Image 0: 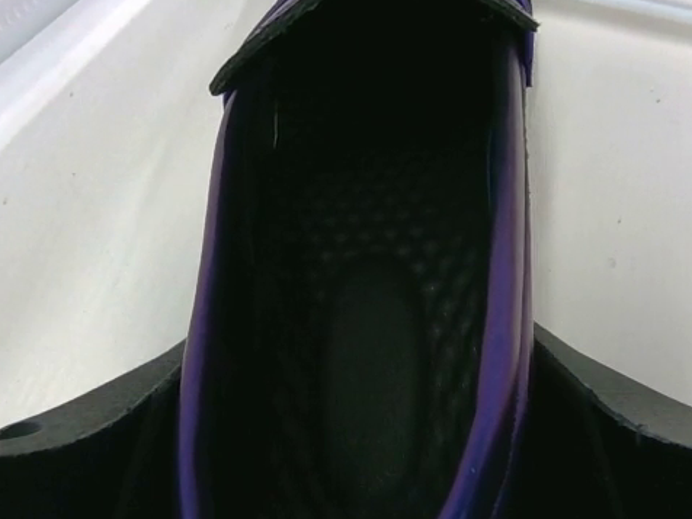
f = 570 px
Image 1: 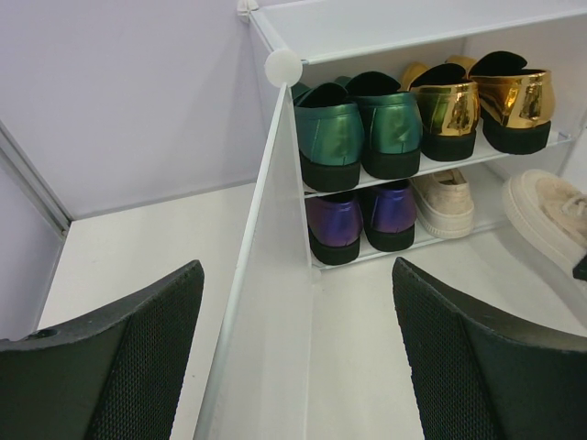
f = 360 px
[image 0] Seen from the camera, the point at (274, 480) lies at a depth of 115 millimeters.
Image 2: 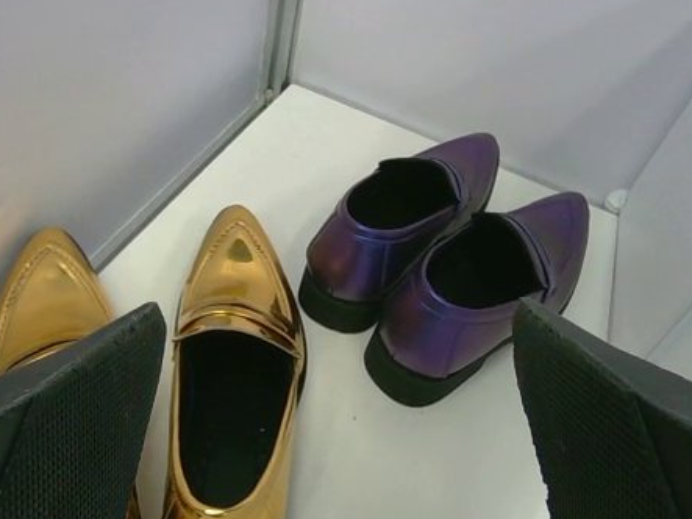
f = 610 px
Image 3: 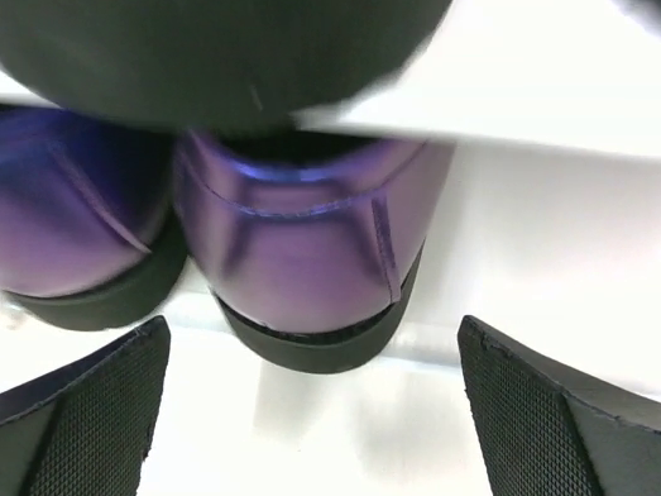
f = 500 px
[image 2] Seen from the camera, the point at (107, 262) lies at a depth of 507 millimeters.
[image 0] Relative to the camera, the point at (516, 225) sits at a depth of 107 millimeters.
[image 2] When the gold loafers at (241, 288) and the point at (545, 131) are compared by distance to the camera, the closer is the gold loafers at (241, 288).
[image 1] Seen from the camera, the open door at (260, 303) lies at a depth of 190 millimeters.
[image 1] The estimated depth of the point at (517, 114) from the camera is 460 millimeters.
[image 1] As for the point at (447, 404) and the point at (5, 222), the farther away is the point at (5, 222).
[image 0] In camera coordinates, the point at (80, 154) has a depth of 228 millimeters.
